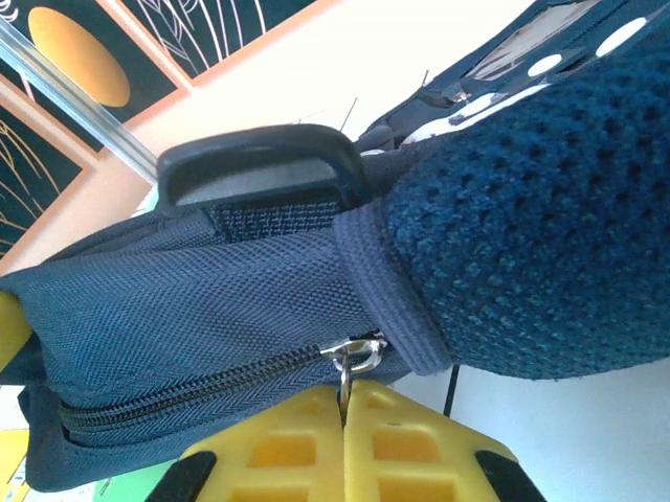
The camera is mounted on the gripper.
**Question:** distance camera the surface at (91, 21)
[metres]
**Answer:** 0.617 metres

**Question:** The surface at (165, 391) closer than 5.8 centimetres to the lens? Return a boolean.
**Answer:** false

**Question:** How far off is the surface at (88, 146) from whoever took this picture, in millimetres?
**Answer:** 791 millimetres

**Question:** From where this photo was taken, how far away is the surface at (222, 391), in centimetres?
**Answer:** 9.5 centimetres

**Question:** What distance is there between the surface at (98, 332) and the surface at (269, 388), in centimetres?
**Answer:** 3.9 centimetres

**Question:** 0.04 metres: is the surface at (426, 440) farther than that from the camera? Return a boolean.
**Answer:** true

